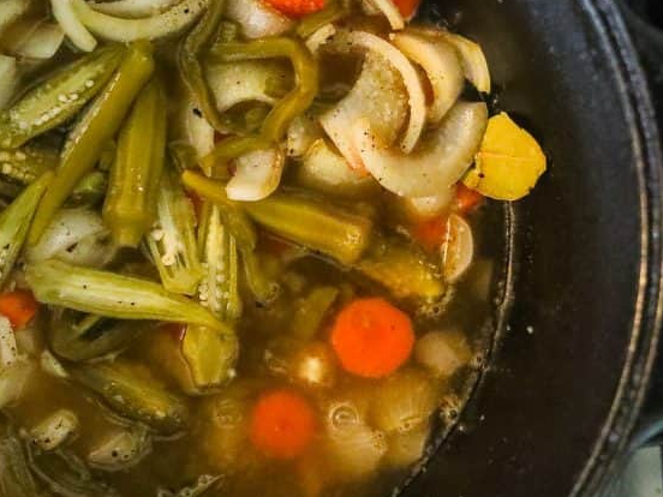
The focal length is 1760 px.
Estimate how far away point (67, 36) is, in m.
0.542
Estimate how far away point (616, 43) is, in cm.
48.1
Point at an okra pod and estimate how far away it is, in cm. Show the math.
Position in the image: (112, 294)
Endpoints: (27, 274), (231, 328)
Size in pixels = sqrt((231 - 27)^2 + (328 - 274)^2) = 211 px
True size ≈ 6.5 cm
Depth = focal length * true size / size in pixels = 1760 * 6.5 / 211 = 54.2 cm
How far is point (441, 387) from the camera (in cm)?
56.2
